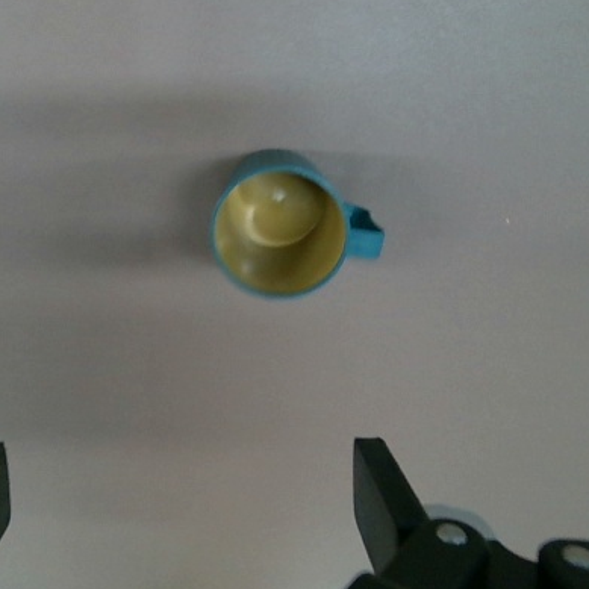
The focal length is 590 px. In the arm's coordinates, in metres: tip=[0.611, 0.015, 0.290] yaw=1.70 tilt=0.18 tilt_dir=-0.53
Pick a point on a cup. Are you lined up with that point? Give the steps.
Cup: at (285, 230)
Going straight down, the gripper lands at: (244, 218)
Gap right in the image: about 0.030 m
Gap up in the image: about -0.010 m
Image right, in the arm's axes = (cos(yaw), sin(yaw)) = (cos(1.70), sin(1.70)) = (-0.129, 0.992)
Image up, in the arm's axes = (-sin(yaw), cos(yaw)) = (-0.992, -0.129)
Move = gap right * image right + gap up * image up = 0.030 * (-0.129, 0.992) + (-0.010) * (-0.992, -0.129) = (0.006, 0.031) m
Goal = tip + move = (0.611, 0.015) + (0.006, 0.031) = (0.617, 0.046) m
Length of the move = sqrt(0.006^2 + 0.031^2) = 0.032 m
Lined up (within 0.02 m)? 0.032 >= 0.02, so no
